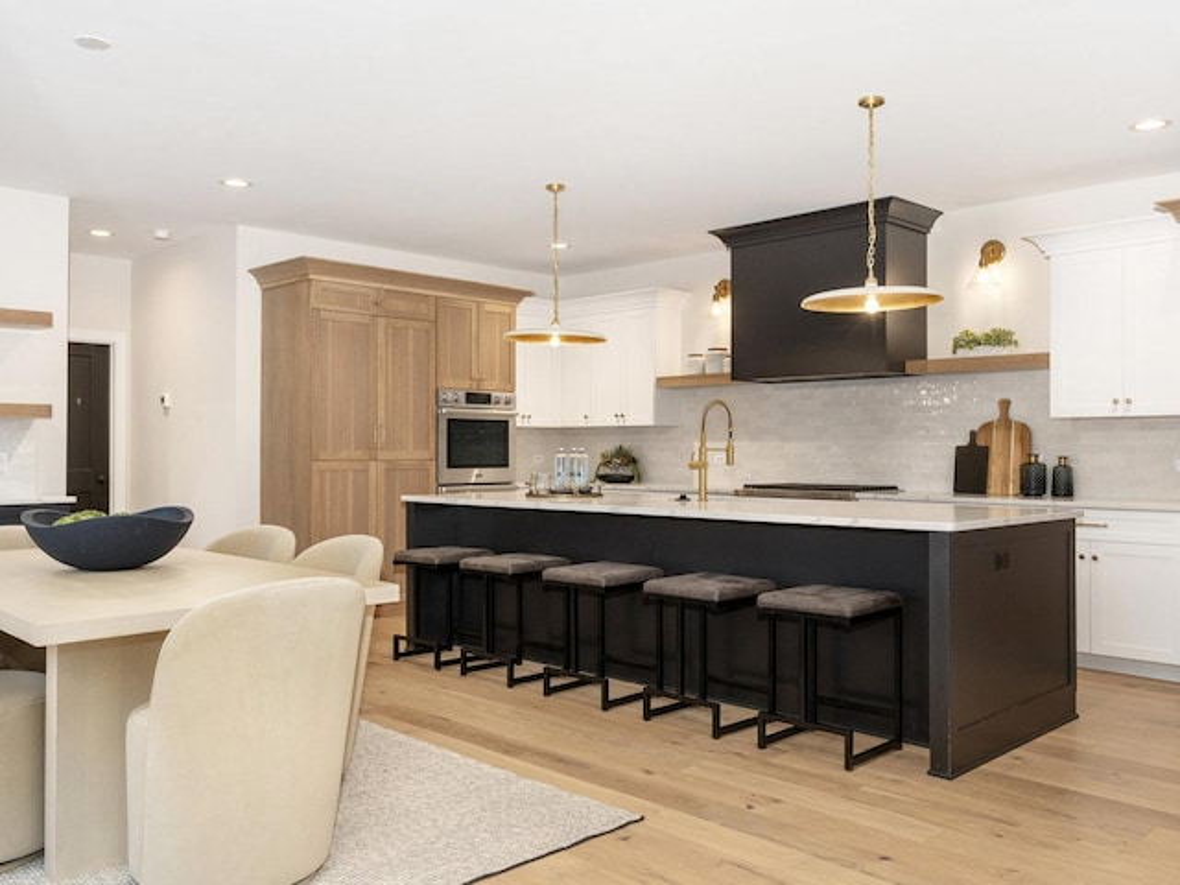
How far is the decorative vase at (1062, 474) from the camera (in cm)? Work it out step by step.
Opposite edges: (1062, 455), (1062, 498)
Real size ≈ 24.3 cm
Apparent size = 498 − 455 = 43 px
Focal length ≈ 1050 px
Depth = focal length × real size / apparent size = 1050 × 24.3 / 43 = 593.4 cm
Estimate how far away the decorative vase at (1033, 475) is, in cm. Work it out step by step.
Opposite edges: (1033, 453), (1033, 497)
Real size ≈ 25.1 cm
Apparent size = 497 − 453 = 44 px
Depth = focal length × real size / apparent size = 1050 × 25.1 / 44 = 599.0 cm
